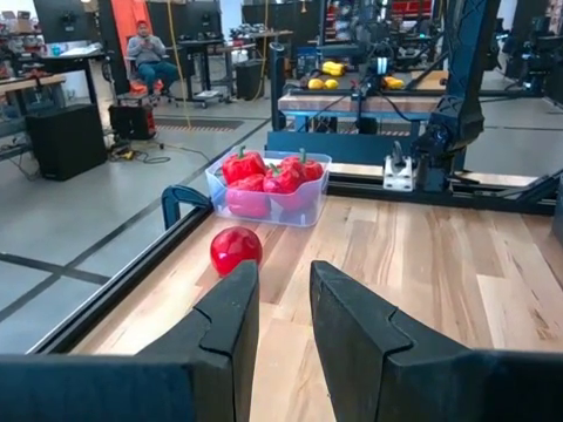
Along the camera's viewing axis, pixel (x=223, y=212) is 0.64 metres out.
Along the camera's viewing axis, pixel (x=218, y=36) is 5.09 metres out.
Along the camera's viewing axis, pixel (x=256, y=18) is 5.16 metres out.
